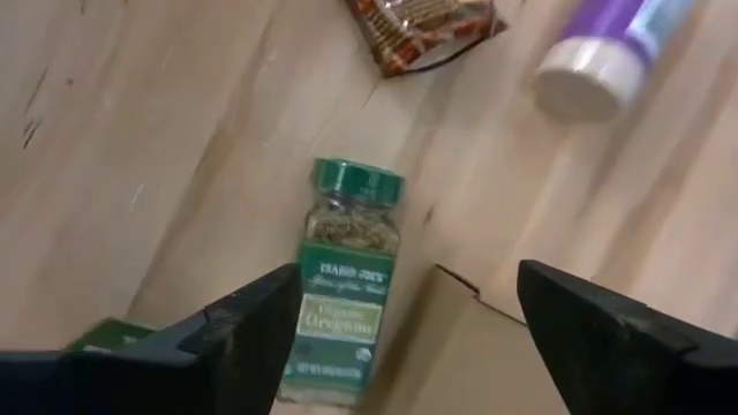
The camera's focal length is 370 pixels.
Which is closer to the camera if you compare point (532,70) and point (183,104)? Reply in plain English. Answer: When point (532,70) and point (183,104) are compared by distance to the camera, the closer is point (183,104).
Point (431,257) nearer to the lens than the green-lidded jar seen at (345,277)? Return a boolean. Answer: false
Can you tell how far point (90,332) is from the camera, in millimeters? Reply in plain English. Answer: Relative to the camera, point (90,332) sits at a depth of 169 millimetres.
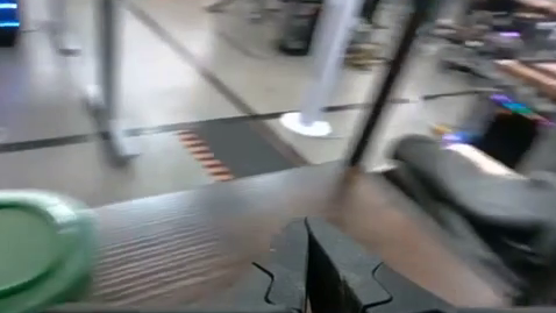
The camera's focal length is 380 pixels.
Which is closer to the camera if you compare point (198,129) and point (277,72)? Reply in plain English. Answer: When point (198,129) and point (277,72) are compared by distance to the camera, the closer is point (198,129).
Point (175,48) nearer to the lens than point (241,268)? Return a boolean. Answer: false
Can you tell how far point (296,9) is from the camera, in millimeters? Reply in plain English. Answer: Relative to the camera, point (296,9) sits at a depth of 3469 millimetres.
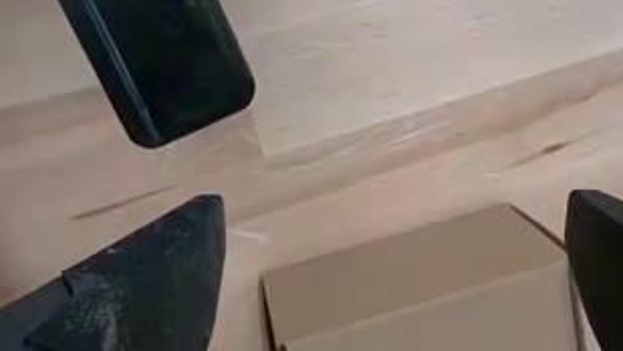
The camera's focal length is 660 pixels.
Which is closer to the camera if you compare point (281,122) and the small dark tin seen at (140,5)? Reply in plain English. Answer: When point (281,122) and the small dark tin seen at (140,5) are compared by distance to the camera, the closer is the small dark tin seen at (140,5).
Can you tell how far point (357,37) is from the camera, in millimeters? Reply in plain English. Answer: Relative to the camera, point (357,37) sits at a depth of 233 millimetres.
